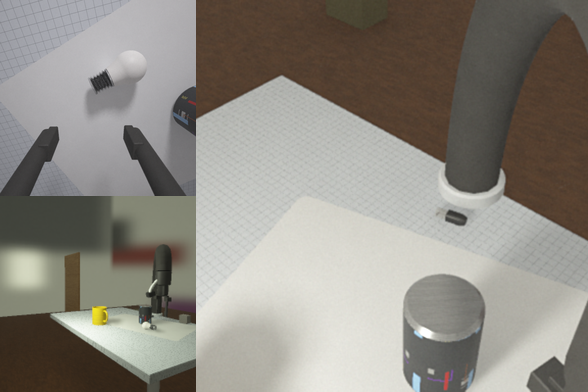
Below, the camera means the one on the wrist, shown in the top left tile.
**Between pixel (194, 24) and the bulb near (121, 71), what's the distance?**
12.6 centimetres

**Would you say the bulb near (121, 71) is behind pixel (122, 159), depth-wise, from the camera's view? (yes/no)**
No

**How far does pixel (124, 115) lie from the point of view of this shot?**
20.1 centimetres

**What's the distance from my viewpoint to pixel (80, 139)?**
20.8 centimetres

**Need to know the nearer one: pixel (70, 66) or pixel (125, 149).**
Pixel (70, 66)

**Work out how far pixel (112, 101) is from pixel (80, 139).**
8.5 centimetres

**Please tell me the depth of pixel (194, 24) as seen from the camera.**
16.8 centimetres

